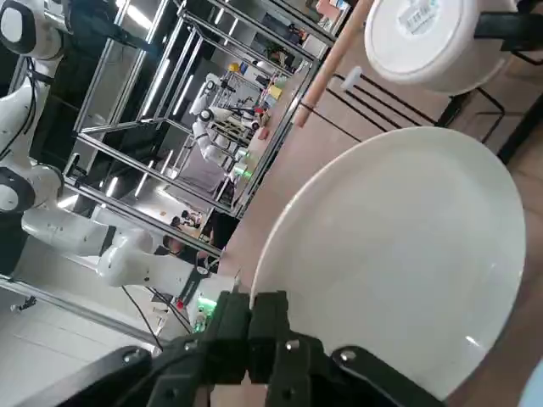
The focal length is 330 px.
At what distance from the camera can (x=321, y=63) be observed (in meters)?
1.99

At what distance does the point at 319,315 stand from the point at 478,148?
0.12 metres

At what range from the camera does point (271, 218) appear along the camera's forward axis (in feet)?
3.43

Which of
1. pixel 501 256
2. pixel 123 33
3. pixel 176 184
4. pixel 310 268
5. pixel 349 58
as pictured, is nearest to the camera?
pixel 310 268

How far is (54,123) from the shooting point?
4.06m

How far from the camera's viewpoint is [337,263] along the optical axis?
17.7 cm

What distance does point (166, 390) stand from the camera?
8.1cm

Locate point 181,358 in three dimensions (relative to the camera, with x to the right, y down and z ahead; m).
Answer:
(-0.027, 0.045, 0.097)

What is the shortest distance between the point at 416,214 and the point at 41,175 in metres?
1.02

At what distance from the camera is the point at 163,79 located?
424.9 centimetres

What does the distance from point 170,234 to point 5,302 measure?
442.2 centimetres

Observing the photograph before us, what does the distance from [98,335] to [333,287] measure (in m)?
5.64

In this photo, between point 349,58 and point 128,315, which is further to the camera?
point 128,315

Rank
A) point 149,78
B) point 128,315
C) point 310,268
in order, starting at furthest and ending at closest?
1. point 128,315
2. point 149,78
3. point 310,268

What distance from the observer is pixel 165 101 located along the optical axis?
445.0cm

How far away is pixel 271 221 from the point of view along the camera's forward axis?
3.367 feet

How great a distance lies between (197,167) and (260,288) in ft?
18.28

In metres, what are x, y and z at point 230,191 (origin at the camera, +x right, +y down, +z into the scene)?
(-0.675, -0.244, 5.075)

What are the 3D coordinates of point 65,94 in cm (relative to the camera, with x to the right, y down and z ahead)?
(-253.2, -136.9, 395.1)

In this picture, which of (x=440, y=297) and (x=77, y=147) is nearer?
(x=440, y=297)

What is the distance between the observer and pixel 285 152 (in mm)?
1410

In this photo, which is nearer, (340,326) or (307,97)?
(340,326)

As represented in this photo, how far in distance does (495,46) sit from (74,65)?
476.3cm
